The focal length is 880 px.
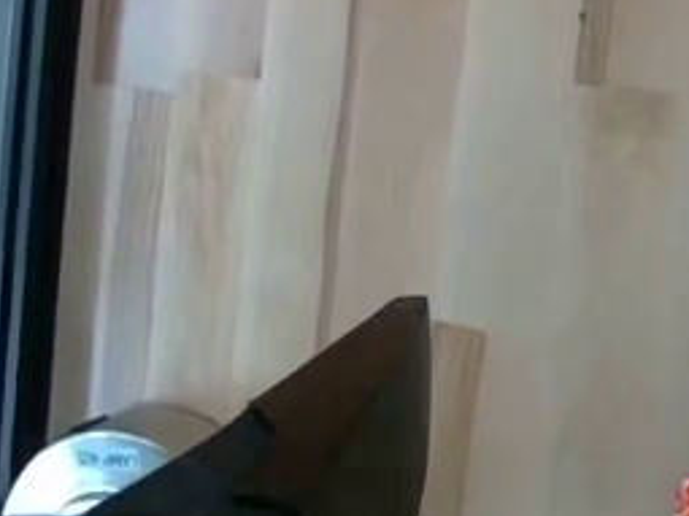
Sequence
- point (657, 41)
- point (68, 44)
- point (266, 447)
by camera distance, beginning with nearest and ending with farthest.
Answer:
point (266, 447) → point (657, 41) → point (68, 44)

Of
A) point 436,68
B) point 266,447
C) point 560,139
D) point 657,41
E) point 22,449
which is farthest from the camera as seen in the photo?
point 22,449

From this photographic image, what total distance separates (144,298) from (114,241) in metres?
0.029

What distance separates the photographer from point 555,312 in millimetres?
318

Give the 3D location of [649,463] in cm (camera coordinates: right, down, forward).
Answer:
(11.0, 7.4, 30.7)

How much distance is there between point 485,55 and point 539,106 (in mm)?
29

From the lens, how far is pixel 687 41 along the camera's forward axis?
0.284 meters

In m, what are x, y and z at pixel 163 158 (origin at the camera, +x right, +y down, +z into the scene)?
(-0.076, -0.044, 0.395)

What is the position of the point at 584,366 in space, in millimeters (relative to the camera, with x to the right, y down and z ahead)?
(88, 40, 314)

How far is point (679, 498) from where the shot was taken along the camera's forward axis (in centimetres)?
29.4

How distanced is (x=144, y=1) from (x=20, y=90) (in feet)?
0.219

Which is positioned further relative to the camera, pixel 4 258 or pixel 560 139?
pixel 4 258

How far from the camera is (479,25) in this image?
12.60 inches

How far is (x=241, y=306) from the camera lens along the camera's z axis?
383 mm

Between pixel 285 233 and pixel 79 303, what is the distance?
113 millimetres

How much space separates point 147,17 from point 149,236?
0.095 metres

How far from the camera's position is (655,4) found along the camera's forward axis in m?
0.288

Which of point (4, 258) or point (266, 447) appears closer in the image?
point (266, 447)

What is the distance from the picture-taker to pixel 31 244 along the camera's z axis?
41.8 centimetres

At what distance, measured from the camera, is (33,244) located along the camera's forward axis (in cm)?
41.8

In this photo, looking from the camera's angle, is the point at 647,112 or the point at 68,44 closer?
the point at 647,112

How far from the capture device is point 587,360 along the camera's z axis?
31.4 centimetres

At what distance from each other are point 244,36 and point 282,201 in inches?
2.77
